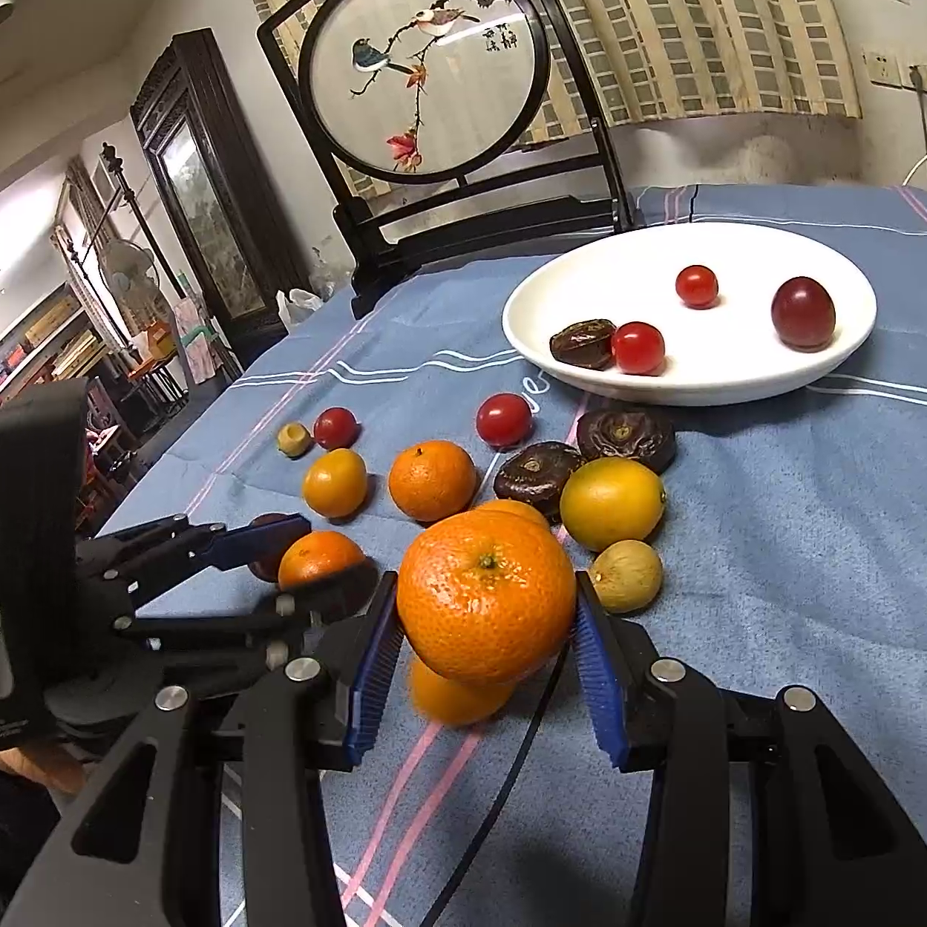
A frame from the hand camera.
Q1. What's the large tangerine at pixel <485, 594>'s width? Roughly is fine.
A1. About 4 cm.

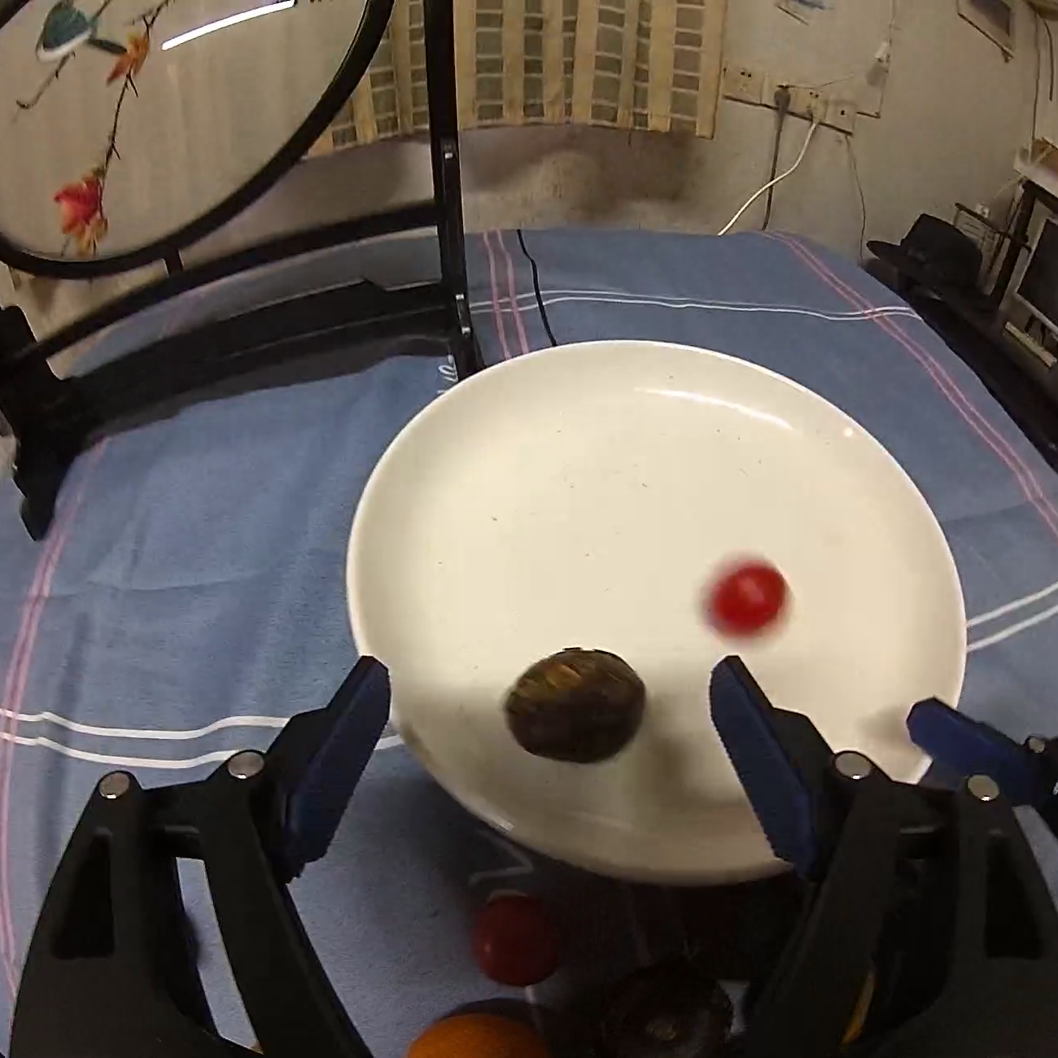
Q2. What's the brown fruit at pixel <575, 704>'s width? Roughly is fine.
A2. About 4 cm.

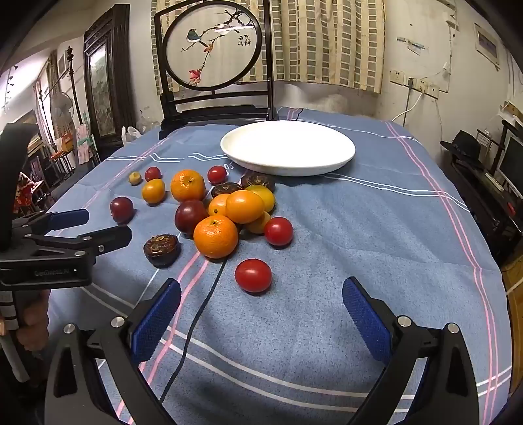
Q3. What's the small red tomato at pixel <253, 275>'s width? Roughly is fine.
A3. About 3 cm.

